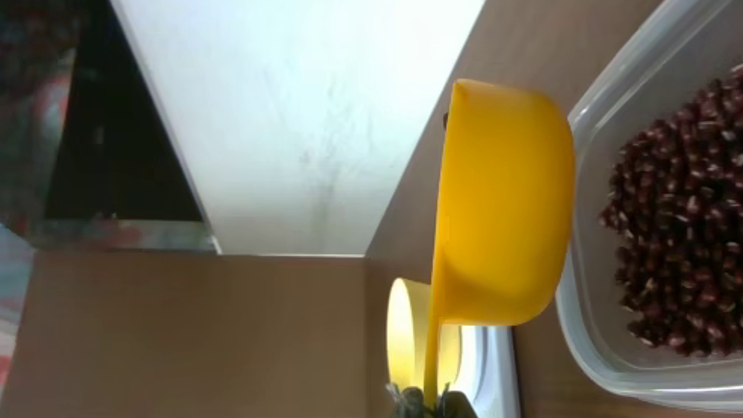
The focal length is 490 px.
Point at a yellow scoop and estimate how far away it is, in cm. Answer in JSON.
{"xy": [507, 158], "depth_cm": 10.5}
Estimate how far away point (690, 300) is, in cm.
17.8
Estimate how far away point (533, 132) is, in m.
0.110
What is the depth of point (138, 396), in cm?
107.1
